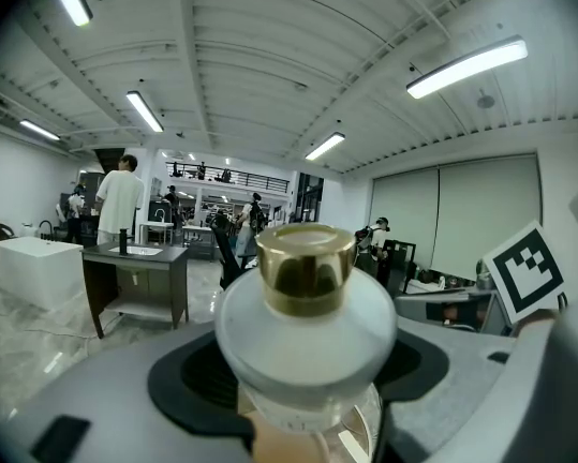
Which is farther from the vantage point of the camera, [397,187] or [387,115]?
[397,187]

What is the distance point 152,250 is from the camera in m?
1.13

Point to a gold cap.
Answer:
(306,268)

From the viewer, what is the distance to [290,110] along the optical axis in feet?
7.53

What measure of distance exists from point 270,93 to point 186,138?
8.333ft

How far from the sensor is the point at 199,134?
123.02 inches

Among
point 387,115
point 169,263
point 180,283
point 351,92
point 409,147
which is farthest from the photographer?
point 409,147

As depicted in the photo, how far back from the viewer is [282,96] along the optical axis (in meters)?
1.98

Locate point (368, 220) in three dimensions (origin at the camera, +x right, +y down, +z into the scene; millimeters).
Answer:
(2059, -307, 3906)

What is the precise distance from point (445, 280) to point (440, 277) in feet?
0.36

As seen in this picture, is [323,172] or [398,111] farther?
[323,172]

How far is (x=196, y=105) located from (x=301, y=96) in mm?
1555

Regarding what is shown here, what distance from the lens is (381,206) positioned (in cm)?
359.7

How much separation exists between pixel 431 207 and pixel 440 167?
2.602 feet

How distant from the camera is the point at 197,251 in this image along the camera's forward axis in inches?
150.91

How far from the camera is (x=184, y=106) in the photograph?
2144mm

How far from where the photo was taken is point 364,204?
12.917 feet

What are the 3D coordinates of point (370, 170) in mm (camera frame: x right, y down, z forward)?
(2084, -1596, 3750)
